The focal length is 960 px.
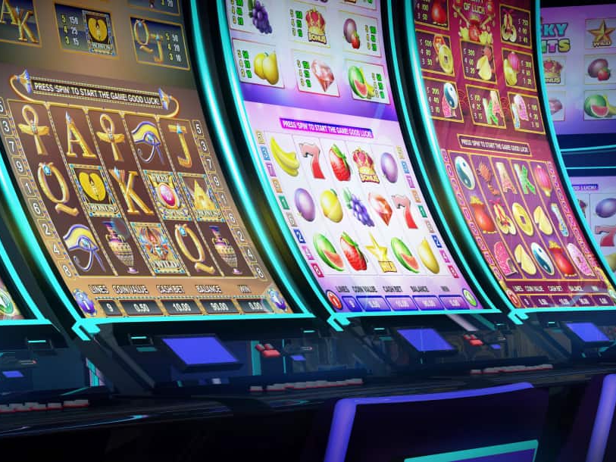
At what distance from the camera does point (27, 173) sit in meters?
2.48

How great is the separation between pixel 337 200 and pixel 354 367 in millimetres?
747

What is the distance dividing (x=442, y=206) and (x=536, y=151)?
29.0 inches

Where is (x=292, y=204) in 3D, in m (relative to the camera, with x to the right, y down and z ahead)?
(-0.05, -0.09, 3.19)

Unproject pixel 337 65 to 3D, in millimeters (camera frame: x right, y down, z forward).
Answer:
(110, -617, 3571)

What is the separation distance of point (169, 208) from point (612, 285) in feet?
7.05

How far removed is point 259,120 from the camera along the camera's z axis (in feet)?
10.6

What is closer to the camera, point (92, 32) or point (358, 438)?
point (358, 438)

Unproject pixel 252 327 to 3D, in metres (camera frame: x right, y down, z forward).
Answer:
(-0.15, 0.27, 2.65)

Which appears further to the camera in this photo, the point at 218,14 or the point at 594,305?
the point at 594,305

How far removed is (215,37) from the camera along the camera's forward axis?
3.14 m

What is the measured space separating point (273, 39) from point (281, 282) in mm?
956

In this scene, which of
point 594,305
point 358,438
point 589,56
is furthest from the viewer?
point 589,56

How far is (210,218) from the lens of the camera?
2.89 metres

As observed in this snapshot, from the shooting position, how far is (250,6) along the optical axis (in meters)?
3.33

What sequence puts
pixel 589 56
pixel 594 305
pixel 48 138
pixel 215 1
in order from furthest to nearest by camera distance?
pixel 589 56 → pixel 594 305 → pixel 215 1 → pixel 48 138

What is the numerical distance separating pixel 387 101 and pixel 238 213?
1006 mm

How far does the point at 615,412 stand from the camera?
182cm

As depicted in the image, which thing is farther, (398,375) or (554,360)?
(554,360)

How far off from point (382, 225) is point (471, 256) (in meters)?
0.43

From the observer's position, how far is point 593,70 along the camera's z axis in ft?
18.6

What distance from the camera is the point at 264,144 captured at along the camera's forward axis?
10.5ft

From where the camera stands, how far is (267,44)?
3.35 metres
